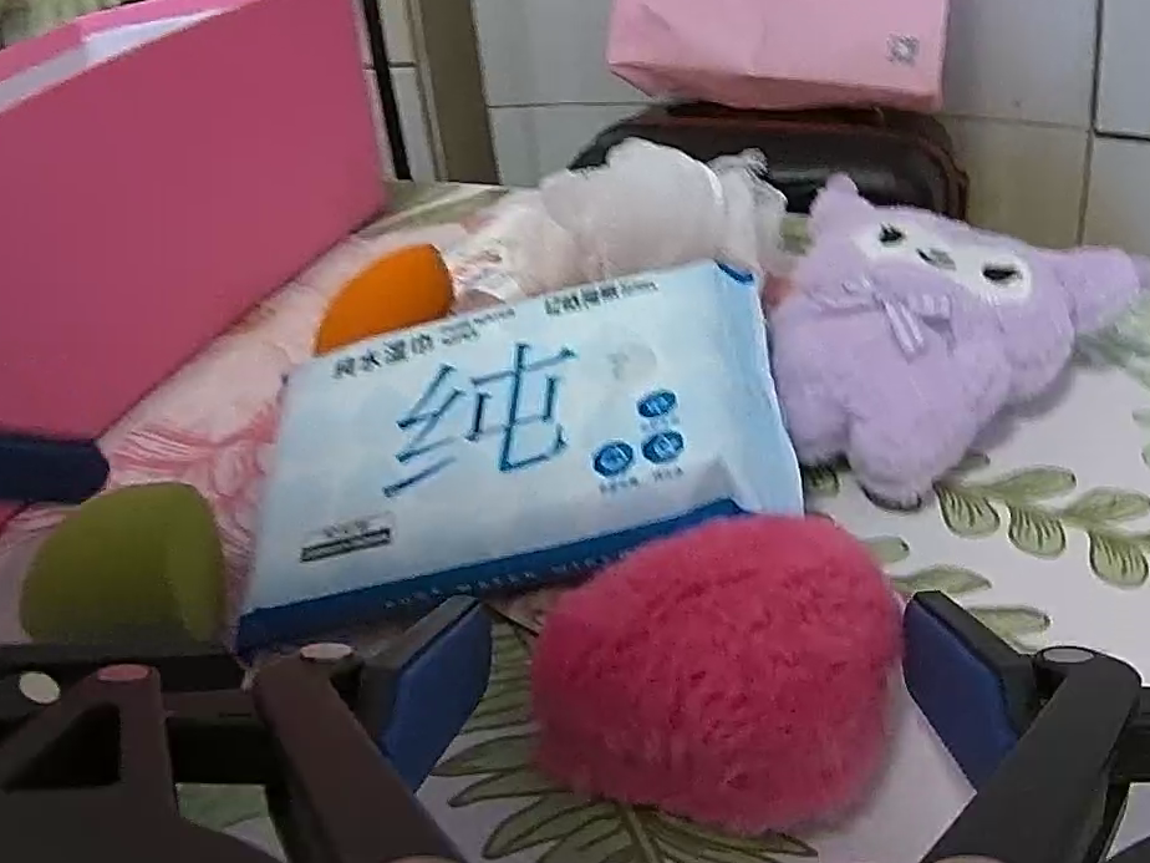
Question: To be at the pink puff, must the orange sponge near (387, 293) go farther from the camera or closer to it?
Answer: closer

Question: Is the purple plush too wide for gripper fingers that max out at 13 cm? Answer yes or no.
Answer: No.

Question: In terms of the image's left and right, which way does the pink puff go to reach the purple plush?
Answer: right

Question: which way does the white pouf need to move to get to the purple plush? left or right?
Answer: right

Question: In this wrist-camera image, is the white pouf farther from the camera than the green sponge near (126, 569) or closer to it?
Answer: farther

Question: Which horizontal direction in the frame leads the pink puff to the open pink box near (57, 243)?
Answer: left

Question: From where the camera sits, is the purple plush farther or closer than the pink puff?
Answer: farther

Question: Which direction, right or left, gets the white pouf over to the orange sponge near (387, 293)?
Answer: left

